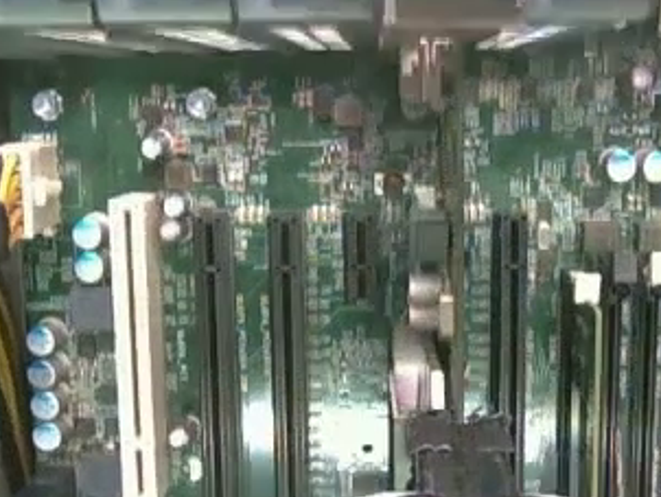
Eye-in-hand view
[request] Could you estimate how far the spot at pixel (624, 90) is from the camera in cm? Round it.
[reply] About 23 centimetres.
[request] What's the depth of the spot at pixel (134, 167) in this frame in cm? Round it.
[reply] About 24 centimetres.
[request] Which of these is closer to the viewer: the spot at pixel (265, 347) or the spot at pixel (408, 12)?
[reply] The spot at pixel (408, 12).
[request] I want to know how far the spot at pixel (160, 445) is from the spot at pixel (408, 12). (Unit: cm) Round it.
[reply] About 16 centimetres.
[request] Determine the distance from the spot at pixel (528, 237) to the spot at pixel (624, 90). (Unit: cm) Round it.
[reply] About 5 centimetres.
